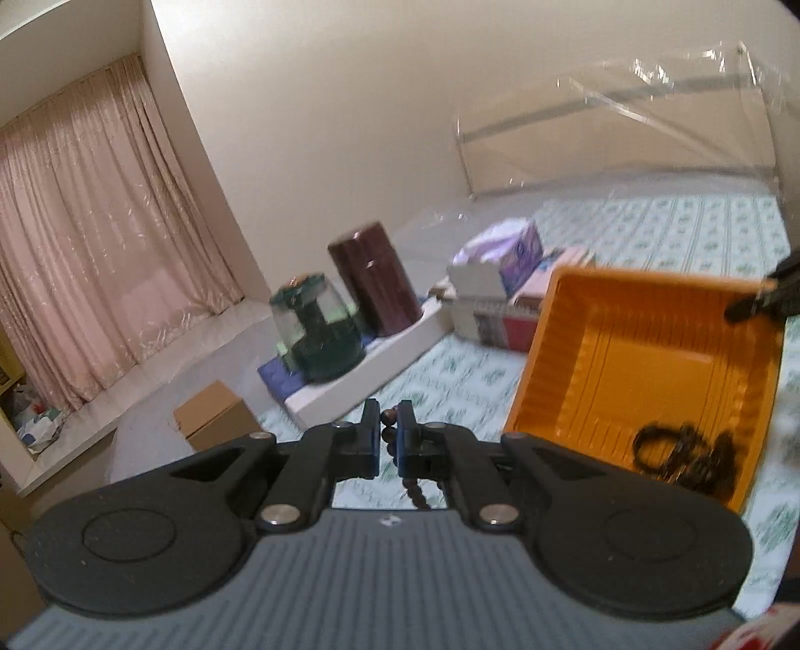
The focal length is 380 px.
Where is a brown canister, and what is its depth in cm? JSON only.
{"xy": [365, 256], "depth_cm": 64.1}
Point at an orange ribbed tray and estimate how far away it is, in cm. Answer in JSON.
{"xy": [629, 350], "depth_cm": 36.3}
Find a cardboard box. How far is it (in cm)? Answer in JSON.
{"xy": [215, 416], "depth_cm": 54.8}
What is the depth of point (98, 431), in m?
1.096
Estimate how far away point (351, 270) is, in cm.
65.2
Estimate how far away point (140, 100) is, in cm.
152.4
